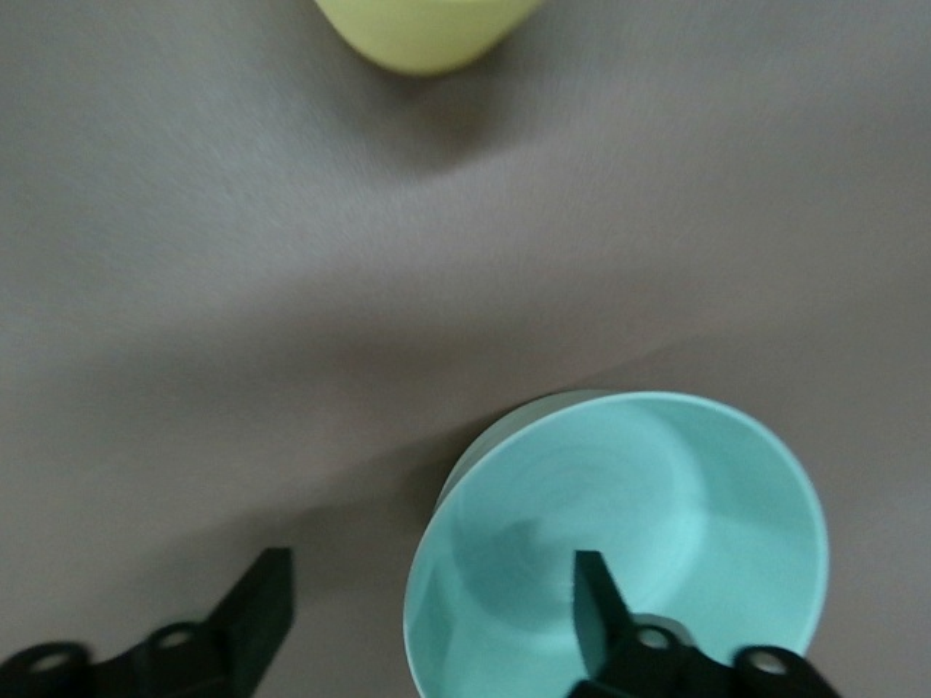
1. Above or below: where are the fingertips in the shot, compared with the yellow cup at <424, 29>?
Below.
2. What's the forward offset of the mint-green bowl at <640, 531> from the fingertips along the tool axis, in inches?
1.4 inches.
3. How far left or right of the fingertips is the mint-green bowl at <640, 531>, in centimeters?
7.1 centimeters to the right.
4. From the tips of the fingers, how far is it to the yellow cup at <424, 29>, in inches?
5.6 inches.
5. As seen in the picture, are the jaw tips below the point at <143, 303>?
Yes.
